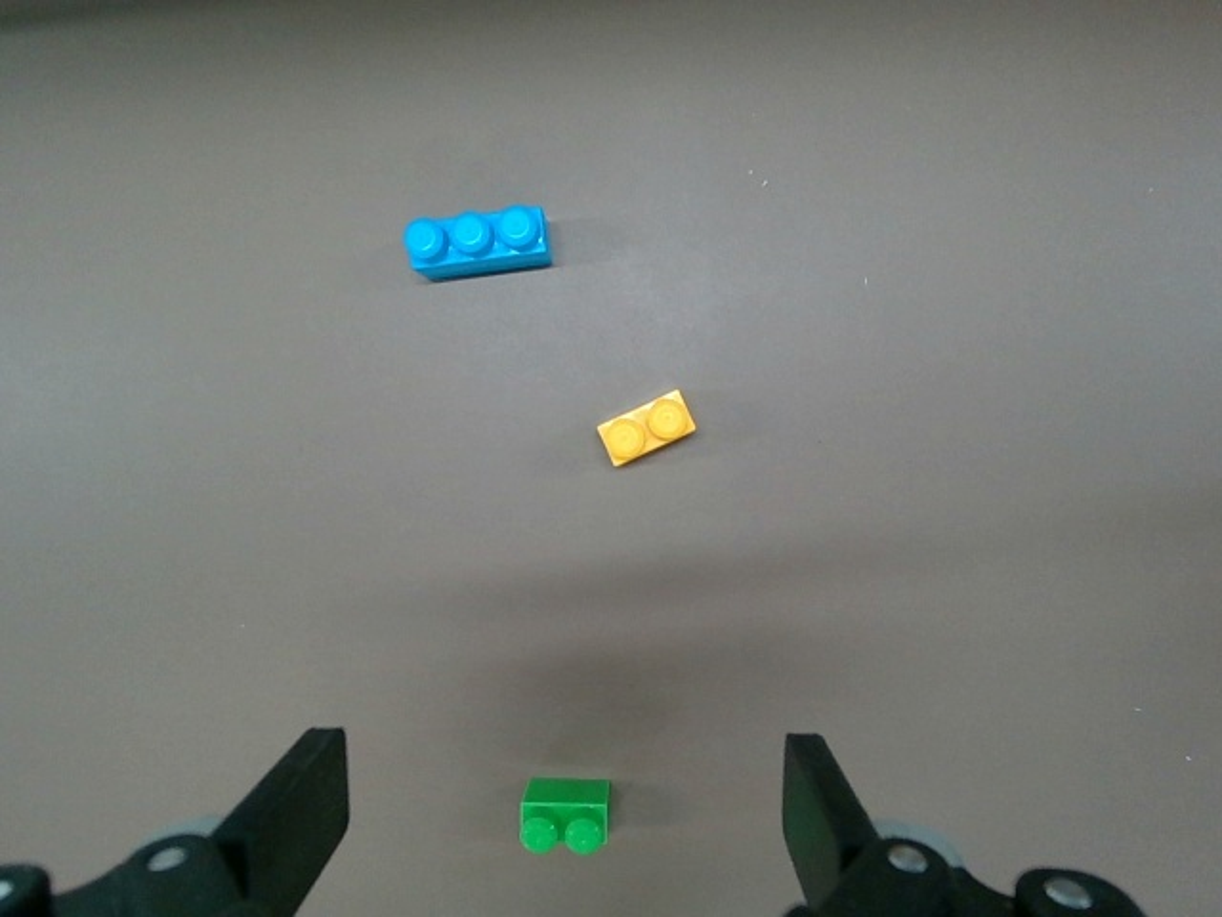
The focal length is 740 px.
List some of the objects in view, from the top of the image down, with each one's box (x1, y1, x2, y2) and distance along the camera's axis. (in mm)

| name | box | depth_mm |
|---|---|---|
| blue toy brick | [403, 204, 552, 281] | 492 |
| yellow toy brick | [598, 390, 697, 466] | 504 |
| green toy brick | [519, 778, 611, 856] | 525 |

